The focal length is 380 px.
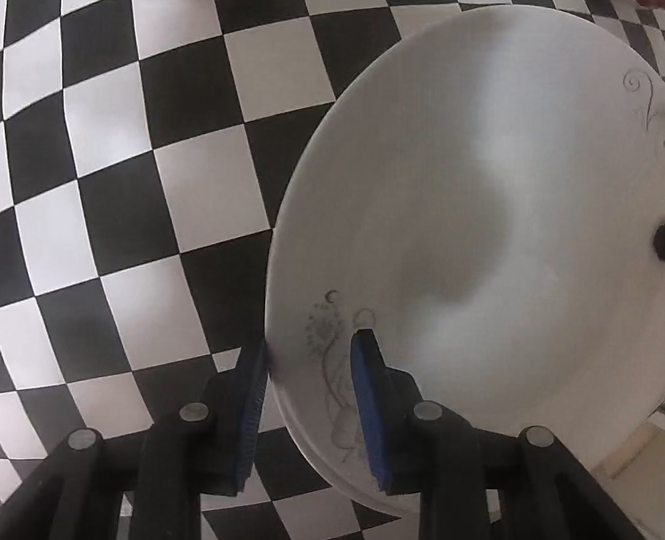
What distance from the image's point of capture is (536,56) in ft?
0.395

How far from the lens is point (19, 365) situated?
0.132m

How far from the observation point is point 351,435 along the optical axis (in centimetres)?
14.2

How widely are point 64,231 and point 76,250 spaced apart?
0.41 inches

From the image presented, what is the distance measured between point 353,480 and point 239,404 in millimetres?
79

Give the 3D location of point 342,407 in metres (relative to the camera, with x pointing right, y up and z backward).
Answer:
(0.005, -0.055, -0.143)

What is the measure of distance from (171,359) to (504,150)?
175 millimetres

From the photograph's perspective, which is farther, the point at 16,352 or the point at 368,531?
the point at 368,531

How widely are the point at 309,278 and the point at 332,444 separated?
0.066 m

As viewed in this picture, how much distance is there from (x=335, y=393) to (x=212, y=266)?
71mm

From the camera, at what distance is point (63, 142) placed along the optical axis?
131 millimetres

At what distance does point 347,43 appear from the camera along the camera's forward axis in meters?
0.152

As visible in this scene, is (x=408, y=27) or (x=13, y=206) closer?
(x=13, y=206)

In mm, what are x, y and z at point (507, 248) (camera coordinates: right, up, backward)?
(86, 9, -169)

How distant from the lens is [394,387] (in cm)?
9.6

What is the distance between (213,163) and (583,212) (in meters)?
0.178

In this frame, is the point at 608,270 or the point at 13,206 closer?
the point at 13,206

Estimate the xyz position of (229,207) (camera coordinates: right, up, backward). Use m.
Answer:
(-0.042, 0.025, -0.147)

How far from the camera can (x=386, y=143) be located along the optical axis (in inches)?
5.28

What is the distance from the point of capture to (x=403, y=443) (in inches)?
3.00

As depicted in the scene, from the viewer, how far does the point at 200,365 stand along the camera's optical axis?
0.487 feet
